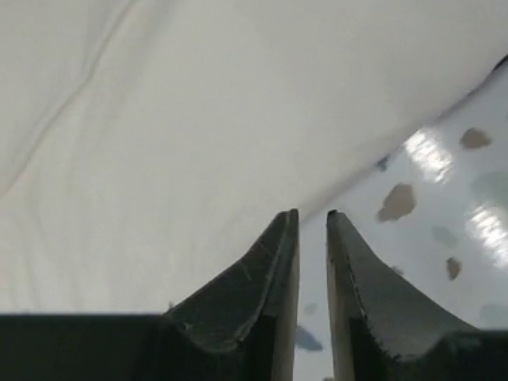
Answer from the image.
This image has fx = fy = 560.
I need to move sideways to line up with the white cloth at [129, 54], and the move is 83 millimeters to the left.
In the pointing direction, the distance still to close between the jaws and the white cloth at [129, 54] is 115 millimeters.
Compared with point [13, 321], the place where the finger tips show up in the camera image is higher.
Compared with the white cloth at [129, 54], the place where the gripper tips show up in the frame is lower.
